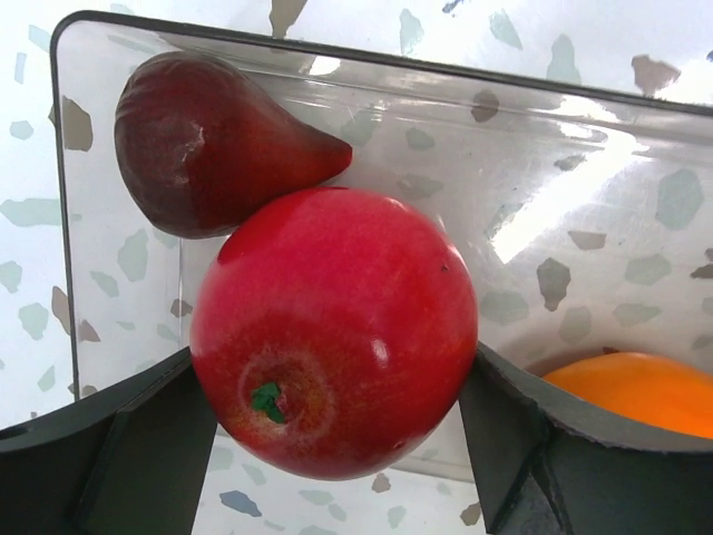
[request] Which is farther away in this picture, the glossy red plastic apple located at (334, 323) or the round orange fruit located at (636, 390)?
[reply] The round orange fruit
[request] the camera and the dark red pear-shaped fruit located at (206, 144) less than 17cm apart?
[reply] Yes
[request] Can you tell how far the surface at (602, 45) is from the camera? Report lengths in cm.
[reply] About 13.7cm
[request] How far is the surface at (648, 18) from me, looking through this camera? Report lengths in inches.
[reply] About 5.3in
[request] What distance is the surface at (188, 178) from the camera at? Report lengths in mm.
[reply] About 108mm
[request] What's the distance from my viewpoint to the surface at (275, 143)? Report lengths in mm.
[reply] About 115mm
